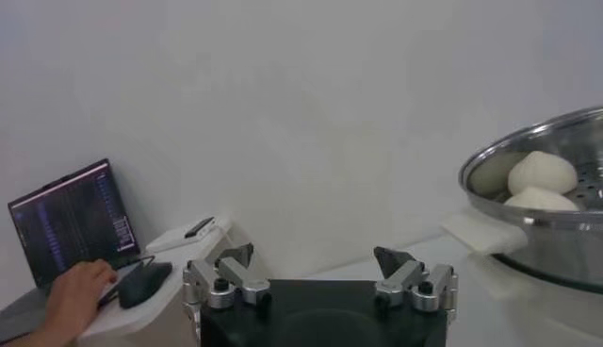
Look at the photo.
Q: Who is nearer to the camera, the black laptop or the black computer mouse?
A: The black computer mouse, it seems.
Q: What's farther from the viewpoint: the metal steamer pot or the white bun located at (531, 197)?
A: The white bun is further.
